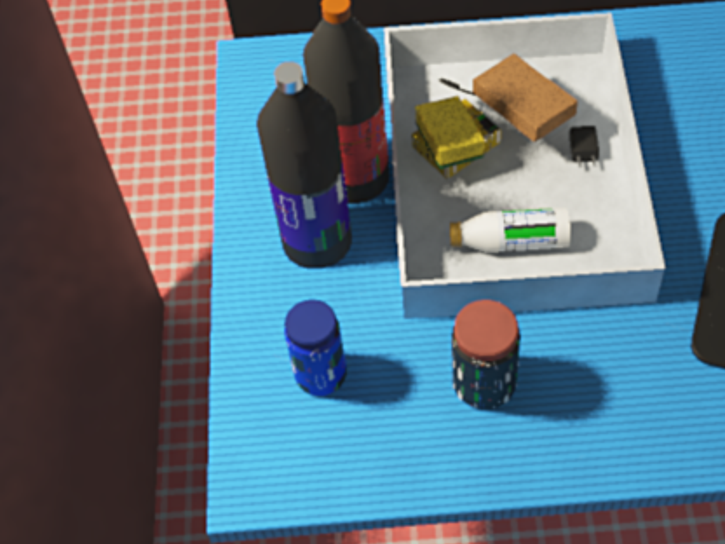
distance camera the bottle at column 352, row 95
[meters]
1.38 m
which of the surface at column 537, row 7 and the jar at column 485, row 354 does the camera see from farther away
the surface at column 537, row 7
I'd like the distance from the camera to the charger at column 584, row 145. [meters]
1.54 m
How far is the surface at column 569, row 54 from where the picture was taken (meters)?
1.66 m
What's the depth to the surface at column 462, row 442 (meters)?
1.37 m
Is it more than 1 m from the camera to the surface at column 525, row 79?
yes
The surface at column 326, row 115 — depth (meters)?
1.31 m
